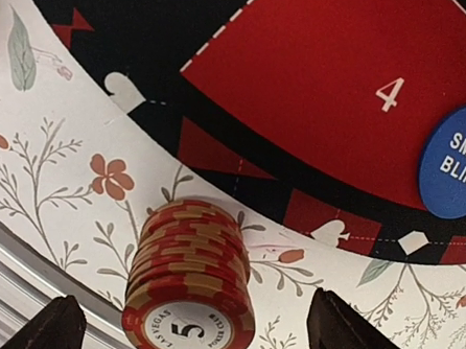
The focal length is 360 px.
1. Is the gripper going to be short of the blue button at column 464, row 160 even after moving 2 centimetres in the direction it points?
Yes
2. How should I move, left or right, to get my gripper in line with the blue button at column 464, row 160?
From what I can see, right.
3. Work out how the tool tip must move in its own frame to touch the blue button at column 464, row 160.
You'd move 10.7 centimetres to the right, 3.0 centimetres up and 3.3 centimetres forward.
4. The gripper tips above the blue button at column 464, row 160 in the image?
No.
